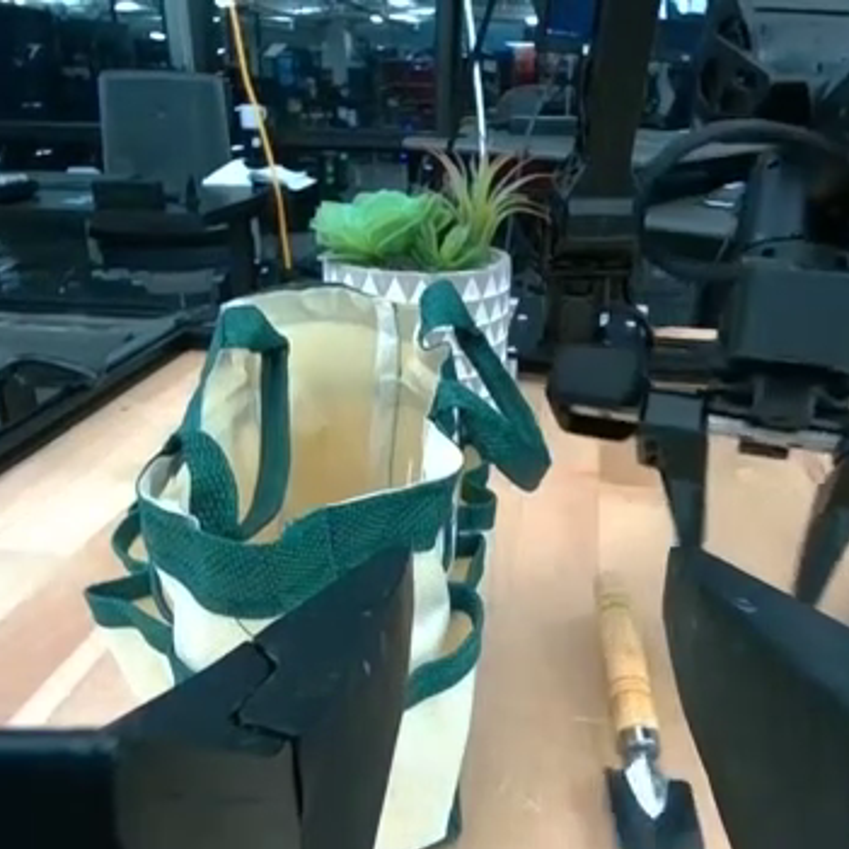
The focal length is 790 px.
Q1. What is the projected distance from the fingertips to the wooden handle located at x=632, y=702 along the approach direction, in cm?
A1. 17.2 cm

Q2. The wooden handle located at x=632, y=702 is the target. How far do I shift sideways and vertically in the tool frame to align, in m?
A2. 0.059 m right; 0.156 m down

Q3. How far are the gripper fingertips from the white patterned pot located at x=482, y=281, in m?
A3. 0.430 m

